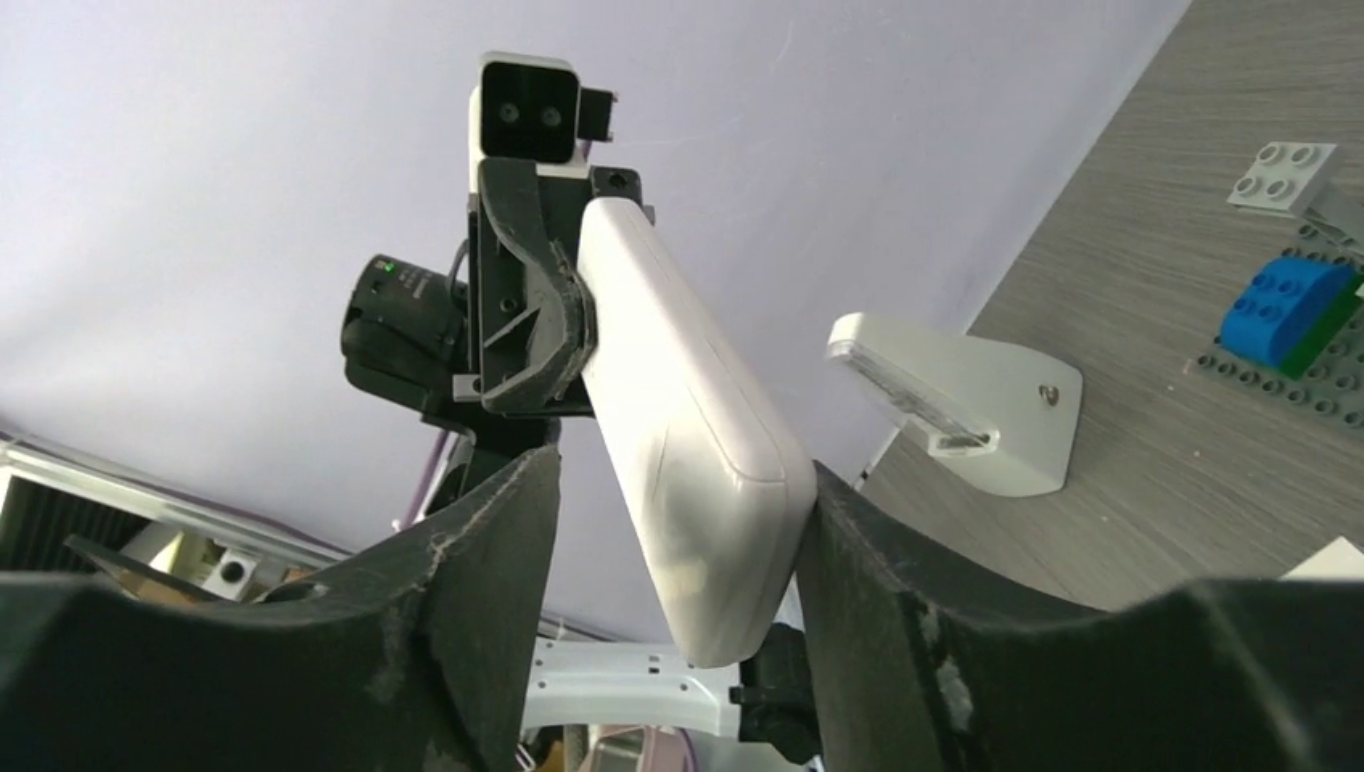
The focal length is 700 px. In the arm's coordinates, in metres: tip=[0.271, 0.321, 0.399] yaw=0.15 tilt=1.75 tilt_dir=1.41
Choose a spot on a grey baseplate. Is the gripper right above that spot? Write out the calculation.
Grey baseplate: pixel (1322, 394)
Where the gripper would land: (671, 466)
Offset right in the picture ≈ 0.093 m
Offset up in the picture ≈ 0.214 m
Picture right, in the arm's axes = (cos(yaw), sin(yaw)) = (cos(0.15), sin(0.15)) = (0.989, 0.149)
Picture up, in the arm's axes = (-sin(yaw), cos(yaw)) = (-0.149, 0.989)
Move = offset right × picture right + offset up × picture up = 0.093 × (0.989, 0.149) + 0.214 × (-0.149, 0.989) = (0.060, 0.226) m
Target = tip + move = (0.271, 0.321) + (0.060, 0.226) = (0.331, 0.547) m
Distance to move = √(0.060² + 0.226²) = 0.234 m
Lined up (within 0.02 m)? 0.234 ≥ 0.02, so no
